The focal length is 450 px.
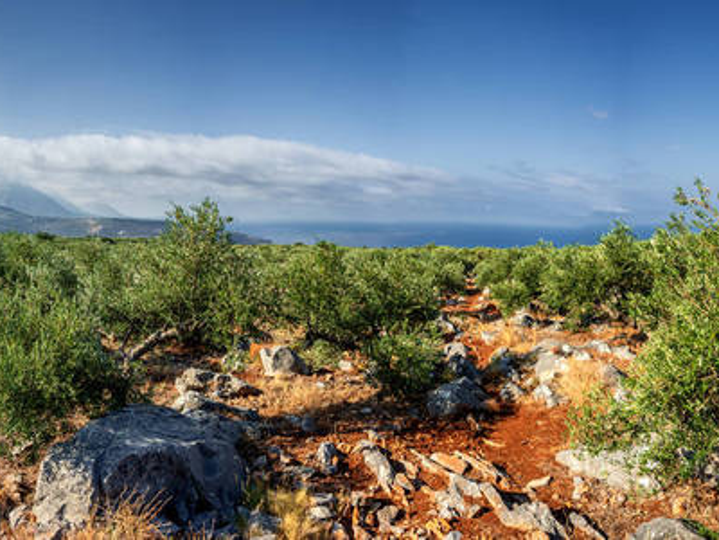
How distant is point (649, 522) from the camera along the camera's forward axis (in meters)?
10.1

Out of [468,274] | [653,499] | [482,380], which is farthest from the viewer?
[468,274]

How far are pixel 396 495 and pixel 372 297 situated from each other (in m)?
8.29

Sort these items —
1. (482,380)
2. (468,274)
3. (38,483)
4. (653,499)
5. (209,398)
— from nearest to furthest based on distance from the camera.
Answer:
1. (38,483)
2. (653,499)
3. (209,398)
4. (482,380)
5. (468,274)

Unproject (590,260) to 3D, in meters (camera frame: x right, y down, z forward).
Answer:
(12.78, -0.54, 27.28)

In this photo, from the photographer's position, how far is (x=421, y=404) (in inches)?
725

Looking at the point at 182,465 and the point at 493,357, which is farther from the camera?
the point at 493,357

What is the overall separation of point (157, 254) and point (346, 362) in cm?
1065

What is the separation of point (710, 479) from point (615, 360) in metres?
9.67

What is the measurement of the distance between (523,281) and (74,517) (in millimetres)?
32467

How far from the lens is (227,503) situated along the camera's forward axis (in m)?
10.8

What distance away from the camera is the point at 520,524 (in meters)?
10.7

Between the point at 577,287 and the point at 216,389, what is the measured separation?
20.2 meters

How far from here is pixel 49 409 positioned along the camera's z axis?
35.7 feet

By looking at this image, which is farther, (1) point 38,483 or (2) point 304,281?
(2) point 304,281

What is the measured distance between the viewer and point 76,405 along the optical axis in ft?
39.0

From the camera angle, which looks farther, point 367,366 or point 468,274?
point 468,274

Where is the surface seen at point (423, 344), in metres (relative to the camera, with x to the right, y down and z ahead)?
(2.28, 2.82, 17.36)

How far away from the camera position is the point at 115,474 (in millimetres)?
9479

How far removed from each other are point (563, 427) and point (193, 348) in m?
19.0

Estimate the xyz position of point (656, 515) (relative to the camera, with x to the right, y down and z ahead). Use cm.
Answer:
(658, 553, 1106)

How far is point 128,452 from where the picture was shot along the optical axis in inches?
385

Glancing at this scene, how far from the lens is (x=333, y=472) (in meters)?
12.9
